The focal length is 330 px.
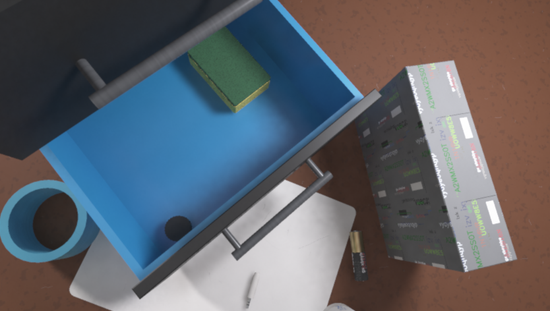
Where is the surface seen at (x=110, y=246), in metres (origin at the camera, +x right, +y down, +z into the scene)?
(-0.216, 0.120, 0.433)

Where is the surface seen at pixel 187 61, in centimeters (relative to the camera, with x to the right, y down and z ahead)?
(-12.7, -13.6, 47.8)

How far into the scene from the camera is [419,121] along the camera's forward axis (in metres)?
0.350

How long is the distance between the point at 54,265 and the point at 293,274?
0.310 m

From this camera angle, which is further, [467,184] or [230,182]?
[230,182]

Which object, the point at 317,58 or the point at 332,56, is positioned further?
the point at 332,56

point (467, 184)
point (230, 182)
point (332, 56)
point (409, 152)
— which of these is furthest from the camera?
point (332, 56)

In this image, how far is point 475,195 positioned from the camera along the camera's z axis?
0.336 meters

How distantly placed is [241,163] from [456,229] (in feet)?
0.877

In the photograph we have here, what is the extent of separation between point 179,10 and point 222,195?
0.249 meters

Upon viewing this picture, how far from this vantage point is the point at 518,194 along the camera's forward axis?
1.707 feet

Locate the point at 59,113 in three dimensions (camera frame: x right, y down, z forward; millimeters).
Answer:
(-170, -34, 260)

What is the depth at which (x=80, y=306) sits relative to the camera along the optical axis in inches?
16.34

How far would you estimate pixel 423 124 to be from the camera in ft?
1.134

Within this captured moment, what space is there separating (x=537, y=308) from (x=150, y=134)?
61.1 centimetres

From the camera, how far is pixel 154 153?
445mm

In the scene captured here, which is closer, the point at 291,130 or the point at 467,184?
the point at 467,184

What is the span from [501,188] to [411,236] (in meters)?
0.227

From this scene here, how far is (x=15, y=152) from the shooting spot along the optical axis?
26.2 centimetres

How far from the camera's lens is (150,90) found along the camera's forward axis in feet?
1.517

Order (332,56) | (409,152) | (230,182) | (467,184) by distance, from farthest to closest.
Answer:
1. (332,56)
2. (230,182)
3. (409,152)
4. (467,184)

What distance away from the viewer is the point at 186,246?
11.76 inches

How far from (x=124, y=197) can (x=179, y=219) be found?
80mm
